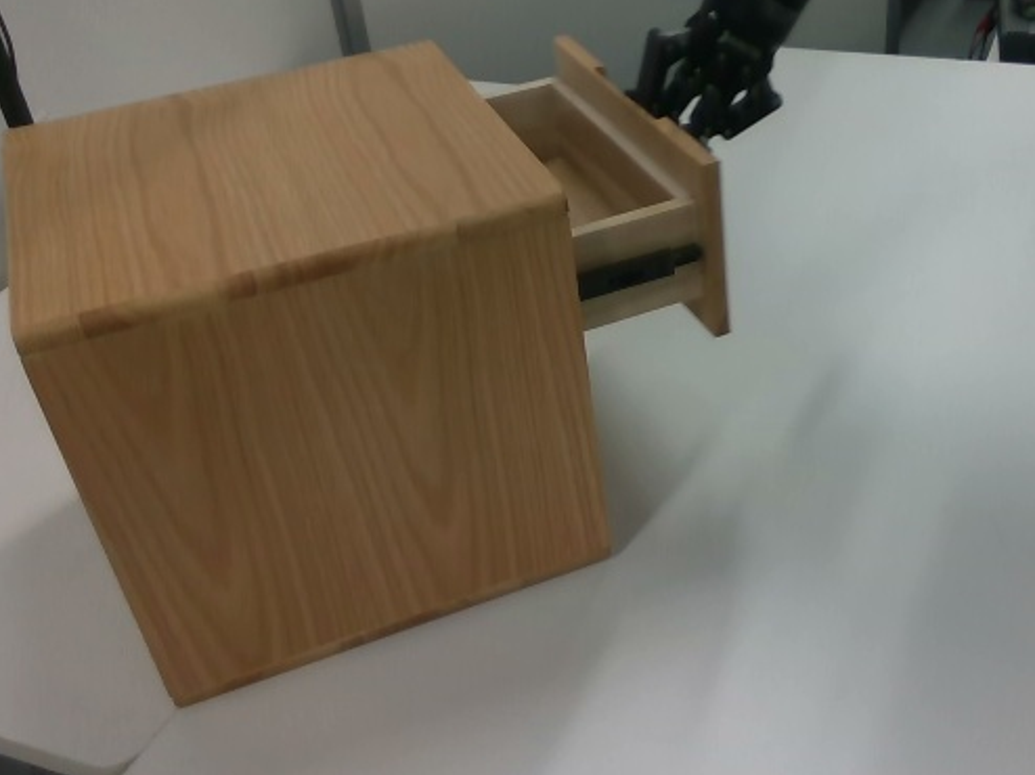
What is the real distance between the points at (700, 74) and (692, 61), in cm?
1.2
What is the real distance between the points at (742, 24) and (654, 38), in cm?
7.0
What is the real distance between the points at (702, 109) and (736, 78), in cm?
4.6
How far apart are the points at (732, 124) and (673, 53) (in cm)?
8.6
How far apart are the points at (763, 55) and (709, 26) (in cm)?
5.7
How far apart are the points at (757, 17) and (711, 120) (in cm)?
9.5
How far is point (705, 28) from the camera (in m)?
0.991
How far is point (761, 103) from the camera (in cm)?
104.7
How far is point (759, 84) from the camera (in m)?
1.046
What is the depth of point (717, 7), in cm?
98.3
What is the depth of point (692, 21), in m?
1.002
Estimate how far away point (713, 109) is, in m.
1.033
